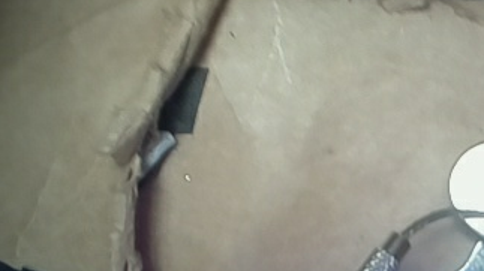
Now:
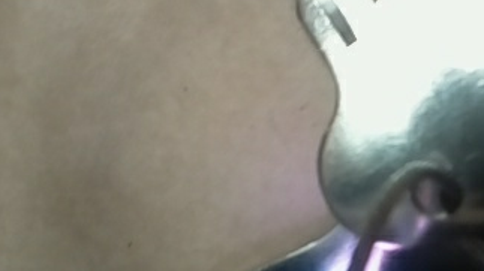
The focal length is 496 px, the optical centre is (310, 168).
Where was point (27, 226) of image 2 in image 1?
out of view
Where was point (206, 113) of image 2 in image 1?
[377, 255]
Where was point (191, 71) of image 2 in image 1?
[371, 226]
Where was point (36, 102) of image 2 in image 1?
[256, 232]
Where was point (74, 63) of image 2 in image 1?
[290, 210]
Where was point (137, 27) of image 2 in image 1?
[339, 194]
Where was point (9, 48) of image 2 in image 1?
[244, 194]
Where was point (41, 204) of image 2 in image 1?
out of view
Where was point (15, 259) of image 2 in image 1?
out of view
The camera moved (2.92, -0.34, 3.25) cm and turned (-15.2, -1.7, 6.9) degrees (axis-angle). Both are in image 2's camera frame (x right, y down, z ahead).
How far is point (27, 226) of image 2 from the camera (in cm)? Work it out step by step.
Match in image 1: out of view, so can't triangulate
Depth ≈ 6.9 cm
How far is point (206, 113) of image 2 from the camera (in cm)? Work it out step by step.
Match in image 1: (377, 255)
Lens distortion: small
Without the rotation = (377, 255) rotated by (15.2, 1.7, -6.9) degrees = (393, 113)
Disparity in x = 393 - 206 = 187 px
Pixels from centre = 393 - 310 = 83 px
Depth = (focal length × move right - pixels from centre × move ahead) / disparity = (496 × 2.92 - 83 × 3.25) / 187 = (1448.32 - 269.75) / 187 = 1178.57 / 187 = 6.3 cm
